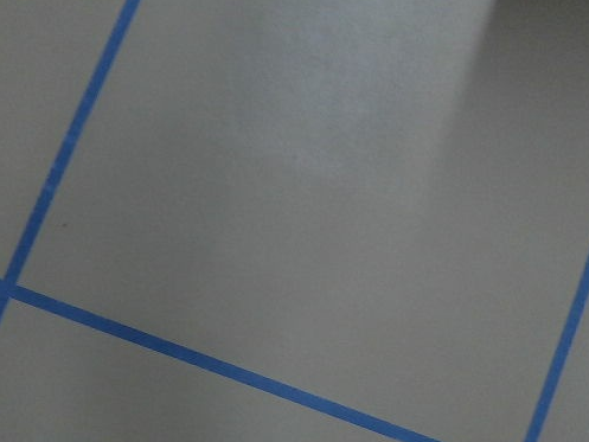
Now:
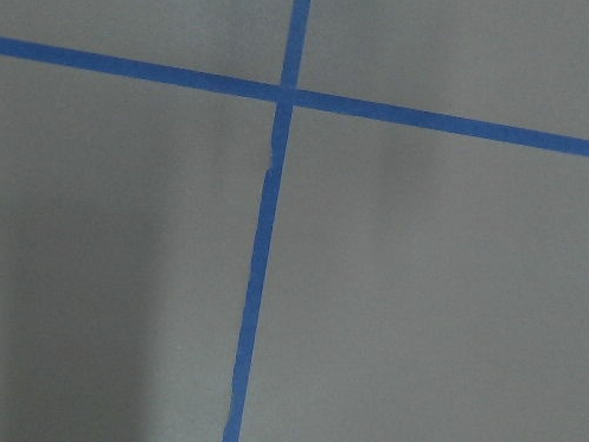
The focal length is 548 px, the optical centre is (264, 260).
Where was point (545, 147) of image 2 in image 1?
out of view
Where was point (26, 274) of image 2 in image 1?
out of view
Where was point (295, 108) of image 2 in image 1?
out of view
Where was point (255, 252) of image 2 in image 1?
out of view
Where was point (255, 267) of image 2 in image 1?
out of view
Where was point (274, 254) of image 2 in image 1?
out of view
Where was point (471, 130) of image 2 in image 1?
out of view
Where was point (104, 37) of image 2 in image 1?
[390, 409]
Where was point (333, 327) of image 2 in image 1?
out of view
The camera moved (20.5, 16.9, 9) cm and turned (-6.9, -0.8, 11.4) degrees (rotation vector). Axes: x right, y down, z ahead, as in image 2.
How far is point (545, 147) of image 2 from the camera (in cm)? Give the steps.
Same point in image 1: out of view, so can't triangulate
Depth by eye: about 33.6 cm
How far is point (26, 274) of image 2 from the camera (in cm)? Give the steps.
Same point in image 1: out of view, so can't triangulate
Depth by eye: about 32.2 cm
